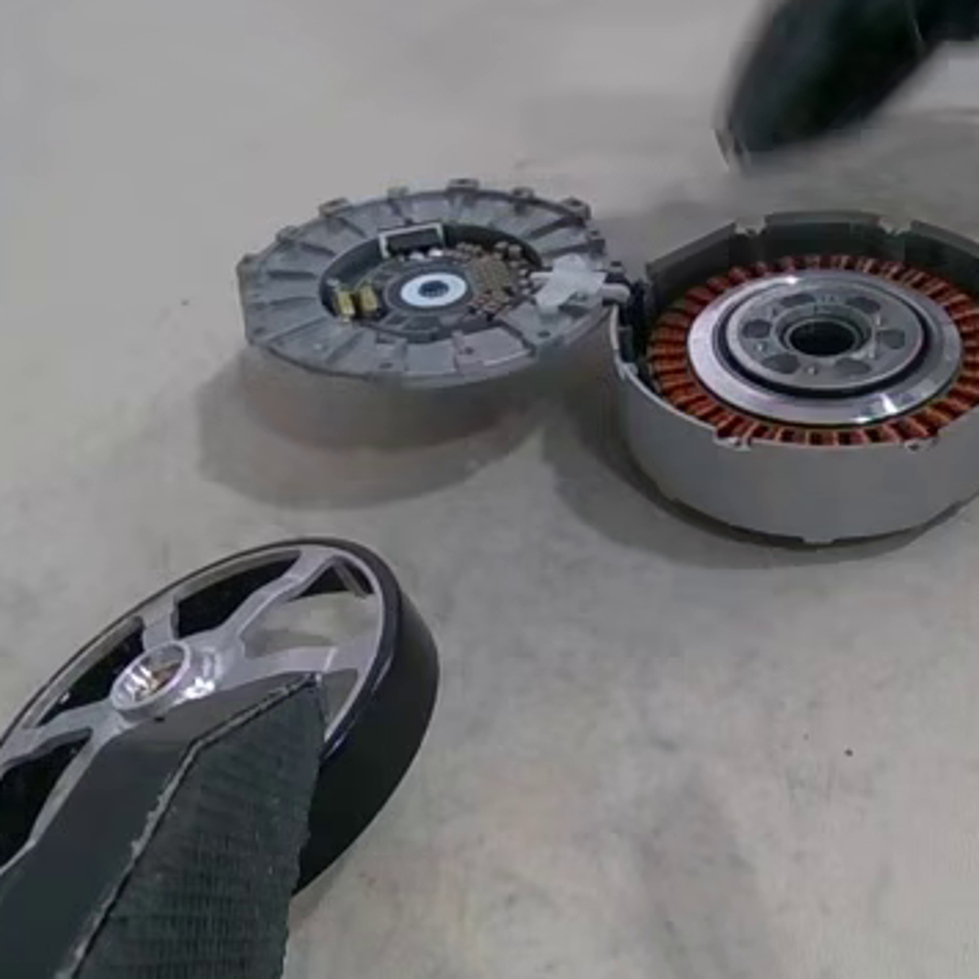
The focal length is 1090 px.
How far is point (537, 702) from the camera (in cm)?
20.7
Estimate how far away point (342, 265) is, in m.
0.268
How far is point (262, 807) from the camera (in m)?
0.088
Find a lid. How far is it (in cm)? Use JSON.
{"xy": [466, 281], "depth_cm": 26.4}
